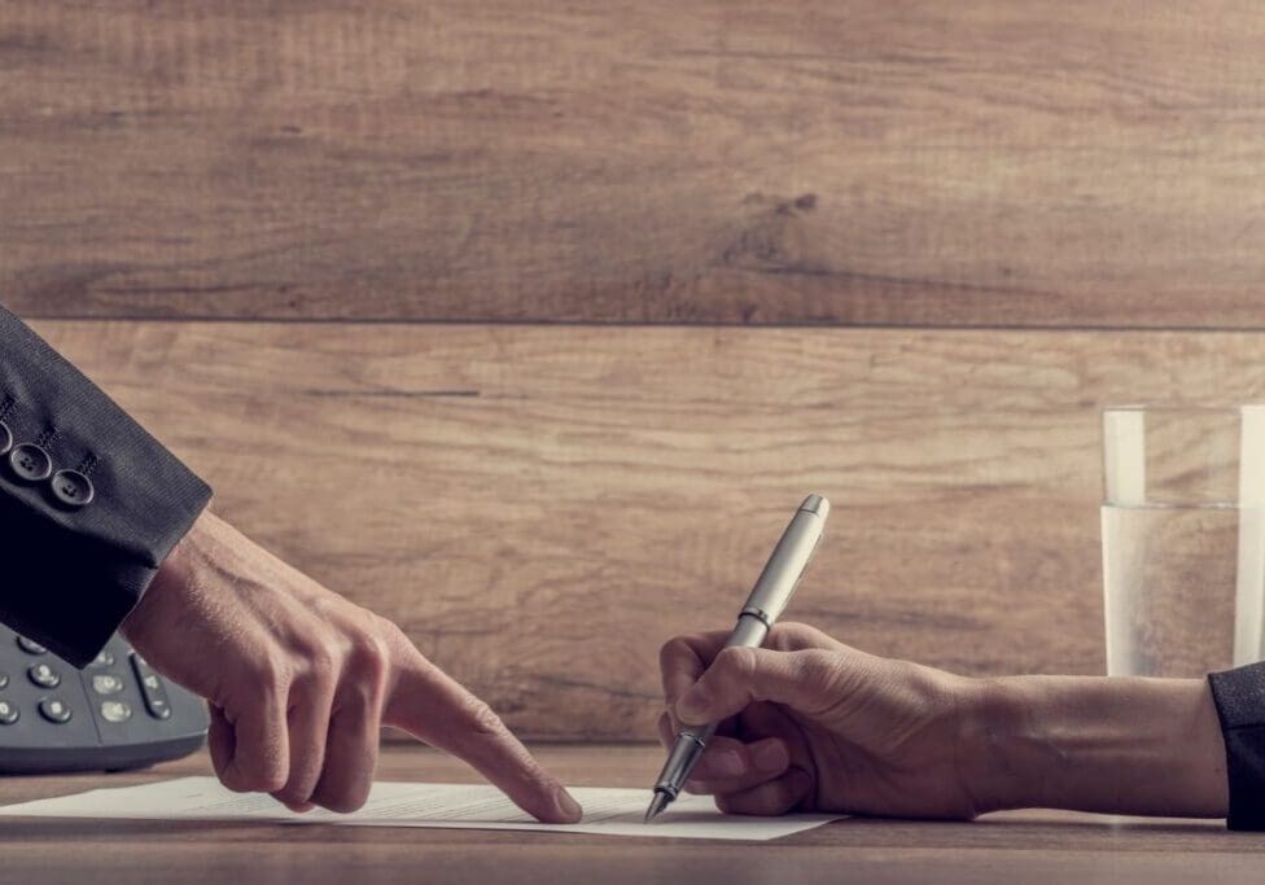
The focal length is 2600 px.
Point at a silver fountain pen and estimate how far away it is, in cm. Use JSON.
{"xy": [749, 632], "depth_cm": 96.0}
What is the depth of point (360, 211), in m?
1.210
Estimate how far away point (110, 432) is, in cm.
87.5
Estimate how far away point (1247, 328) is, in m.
1.212
